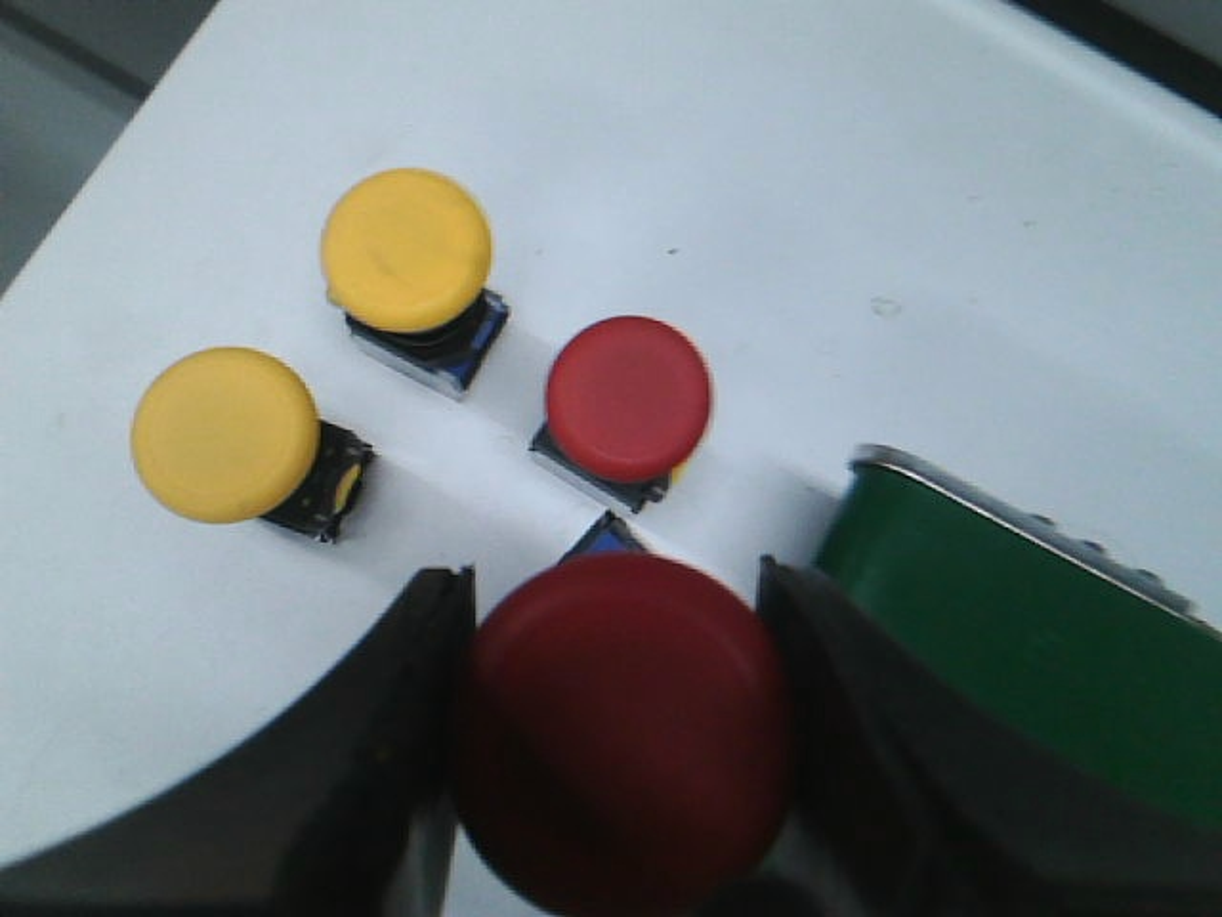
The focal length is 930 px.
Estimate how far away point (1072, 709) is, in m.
0.211
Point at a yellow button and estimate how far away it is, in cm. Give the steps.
Position in the image: (226, 428)
Edge pixels: (132, 434), (319, 434)
Size in the image = 319 - 132 = 187 px
Real size ~ 3.8 cm
Depth = focal length * real size / size in the image = 930 * 3.8 / 187 = 18.9 cm
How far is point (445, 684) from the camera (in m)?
0.105
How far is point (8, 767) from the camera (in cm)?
25.1
